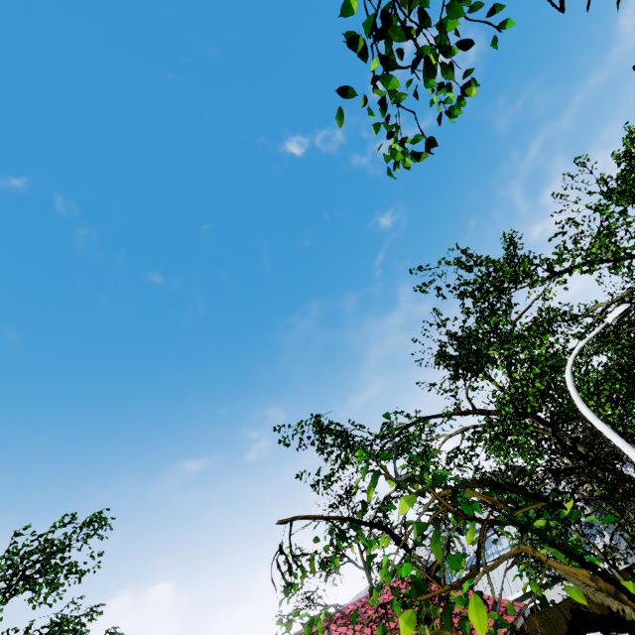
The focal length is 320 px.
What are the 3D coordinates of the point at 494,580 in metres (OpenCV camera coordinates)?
(12.67, 18.85, 22.72)

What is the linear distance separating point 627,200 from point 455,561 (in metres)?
15.4

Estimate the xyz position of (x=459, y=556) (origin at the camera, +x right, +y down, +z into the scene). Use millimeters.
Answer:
(1259, 2109, 2807)

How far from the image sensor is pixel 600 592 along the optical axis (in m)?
1.32

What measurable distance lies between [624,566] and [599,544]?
1344 millimetres

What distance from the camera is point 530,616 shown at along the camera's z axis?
19.2 meters

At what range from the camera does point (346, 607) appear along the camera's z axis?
49.1 ft

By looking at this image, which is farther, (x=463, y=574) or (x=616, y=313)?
(x=463, y=574)

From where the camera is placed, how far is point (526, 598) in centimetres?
2095

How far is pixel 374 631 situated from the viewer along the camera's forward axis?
41.3ft

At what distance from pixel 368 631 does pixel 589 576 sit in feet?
52.7

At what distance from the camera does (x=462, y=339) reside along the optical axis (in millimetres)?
12555

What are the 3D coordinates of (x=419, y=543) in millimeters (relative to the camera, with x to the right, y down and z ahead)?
(1102, 2445, 3439)

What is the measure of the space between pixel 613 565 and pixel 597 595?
2497cm

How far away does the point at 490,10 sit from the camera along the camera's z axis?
108 inches

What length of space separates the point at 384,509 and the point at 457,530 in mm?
763

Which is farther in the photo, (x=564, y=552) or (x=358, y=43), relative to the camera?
(x=358, y=43)

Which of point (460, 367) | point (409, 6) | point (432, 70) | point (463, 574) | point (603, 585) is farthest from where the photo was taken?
point (463, 574)

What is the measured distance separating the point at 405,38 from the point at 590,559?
3710 millimetres

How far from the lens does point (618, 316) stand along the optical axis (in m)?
7.42

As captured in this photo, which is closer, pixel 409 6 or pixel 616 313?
pixel 409 6

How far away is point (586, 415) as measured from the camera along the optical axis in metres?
7.40

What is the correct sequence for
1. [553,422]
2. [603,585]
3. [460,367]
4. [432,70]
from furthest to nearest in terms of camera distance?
1. [460,367]
2. [553,422]
3. [432,70]
4. [603,585]
